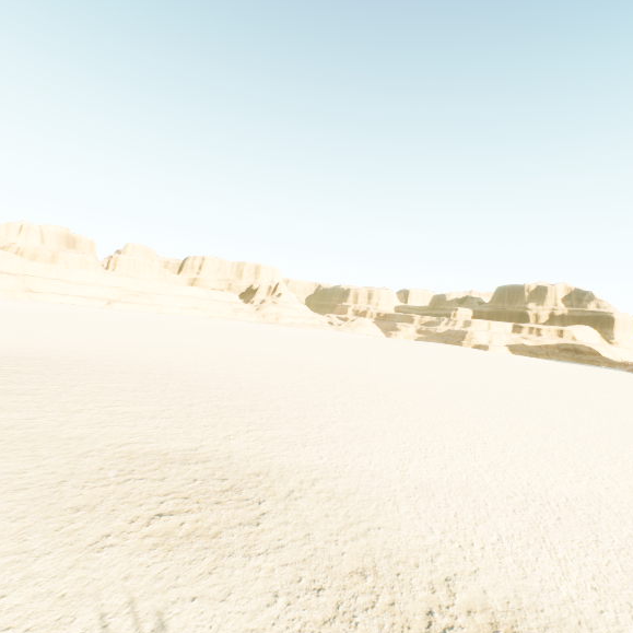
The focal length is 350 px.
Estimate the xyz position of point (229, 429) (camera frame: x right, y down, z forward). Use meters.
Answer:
(-2.91, 3.77, 11.64)

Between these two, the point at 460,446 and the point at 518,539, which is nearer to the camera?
the point at 518,539

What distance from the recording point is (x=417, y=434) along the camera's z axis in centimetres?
1355

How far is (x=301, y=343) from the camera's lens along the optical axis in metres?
49.0

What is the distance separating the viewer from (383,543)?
656 centimetres

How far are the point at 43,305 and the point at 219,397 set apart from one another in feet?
204

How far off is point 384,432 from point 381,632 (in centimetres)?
880

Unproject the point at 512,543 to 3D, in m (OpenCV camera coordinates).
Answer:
(3.92, 4.57, 7.08)

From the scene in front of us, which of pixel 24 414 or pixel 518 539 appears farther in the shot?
pixel 24 414

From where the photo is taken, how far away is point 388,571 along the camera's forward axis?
5855 millimetres

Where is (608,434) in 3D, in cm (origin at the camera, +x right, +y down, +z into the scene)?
(1430, 582, 1730)

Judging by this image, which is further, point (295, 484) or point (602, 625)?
point (295, 484)

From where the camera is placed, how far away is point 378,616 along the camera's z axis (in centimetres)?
494

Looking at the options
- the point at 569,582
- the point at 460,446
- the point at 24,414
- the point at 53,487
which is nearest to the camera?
the point at 569,582

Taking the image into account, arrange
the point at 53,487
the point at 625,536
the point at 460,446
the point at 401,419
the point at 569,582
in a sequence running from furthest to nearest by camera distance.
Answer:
the point at 401,419 > the point at 460,446 > the point at 625,536 > the point at 53,487 > the point at 569,582

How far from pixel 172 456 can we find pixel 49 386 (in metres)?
8.56

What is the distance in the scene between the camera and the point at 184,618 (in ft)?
14.8

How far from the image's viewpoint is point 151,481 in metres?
7.75

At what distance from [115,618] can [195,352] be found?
2493cm

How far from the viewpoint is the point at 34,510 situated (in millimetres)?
6291

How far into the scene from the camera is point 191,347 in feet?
103

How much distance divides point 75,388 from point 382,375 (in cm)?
2046

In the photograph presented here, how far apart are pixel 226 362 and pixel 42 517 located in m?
19.2
